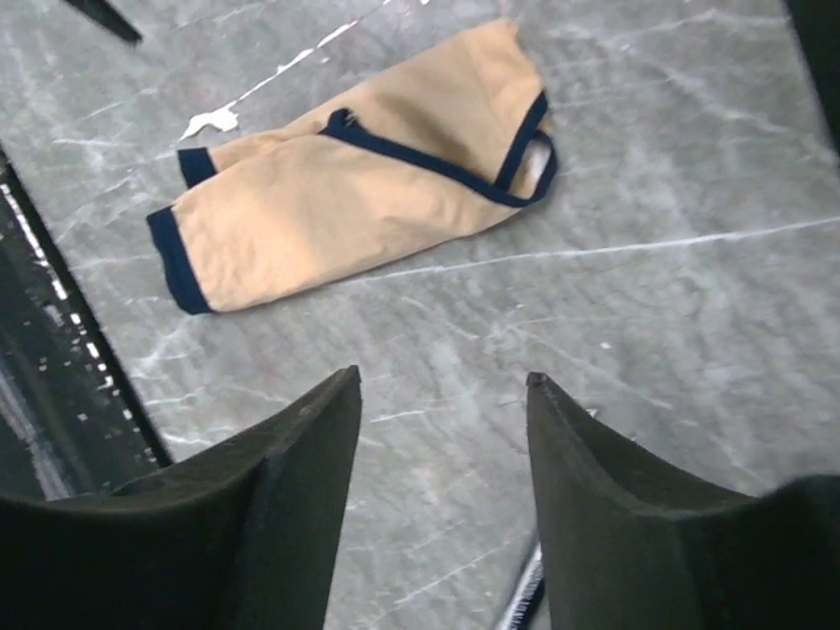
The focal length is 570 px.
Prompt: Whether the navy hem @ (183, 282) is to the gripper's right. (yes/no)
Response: No

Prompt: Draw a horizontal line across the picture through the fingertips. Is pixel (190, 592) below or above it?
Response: Below

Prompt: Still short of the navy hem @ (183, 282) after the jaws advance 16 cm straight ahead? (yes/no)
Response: No

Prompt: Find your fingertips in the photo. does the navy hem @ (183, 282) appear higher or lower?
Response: Higher

